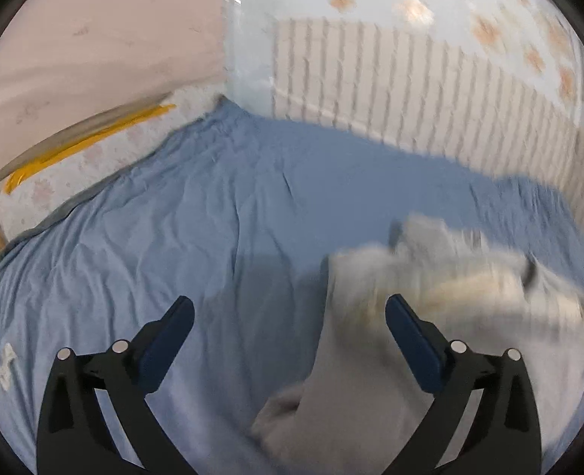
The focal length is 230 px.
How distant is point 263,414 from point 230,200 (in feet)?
1.354

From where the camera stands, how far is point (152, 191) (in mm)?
507

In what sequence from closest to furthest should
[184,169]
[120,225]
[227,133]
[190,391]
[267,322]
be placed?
1. [190,391]
2. [267,322]
3. [120,225]
4. [184,169]
5. [227,133]

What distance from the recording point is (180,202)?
0.477 meters

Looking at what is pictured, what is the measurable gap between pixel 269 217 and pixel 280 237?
0.062m

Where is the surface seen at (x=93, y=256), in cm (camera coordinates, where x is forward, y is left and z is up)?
(33.9, 39.2, -3.8)

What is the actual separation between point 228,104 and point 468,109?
1210 millimetres

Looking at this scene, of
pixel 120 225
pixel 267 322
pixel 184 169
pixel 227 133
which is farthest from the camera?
pixel 227 133

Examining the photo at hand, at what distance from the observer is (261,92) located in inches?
45.70

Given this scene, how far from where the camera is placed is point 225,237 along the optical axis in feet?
1.330

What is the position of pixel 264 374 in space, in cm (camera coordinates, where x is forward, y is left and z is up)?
(24.0, 3.2, -16.1)

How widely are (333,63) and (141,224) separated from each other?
43.56 inches

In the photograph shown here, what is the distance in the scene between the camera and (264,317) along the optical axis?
0.972ft

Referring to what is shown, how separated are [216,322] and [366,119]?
1161 millimetres

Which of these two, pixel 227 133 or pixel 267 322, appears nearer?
pixel 267 322

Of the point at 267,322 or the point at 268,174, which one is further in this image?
the point at 268,174

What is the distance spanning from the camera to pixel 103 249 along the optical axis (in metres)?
0.357

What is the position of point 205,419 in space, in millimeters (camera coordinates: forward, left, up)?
(186, 94, -200)

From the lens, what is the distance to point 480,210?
1.976 ft

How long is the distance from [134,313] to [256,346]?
19.0 cm

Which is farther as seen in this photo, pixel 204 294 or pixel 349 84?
pixel 349 84

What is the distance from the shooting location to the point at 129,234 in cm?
39.3

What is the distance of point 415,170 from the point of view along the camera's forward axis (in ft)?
2.476
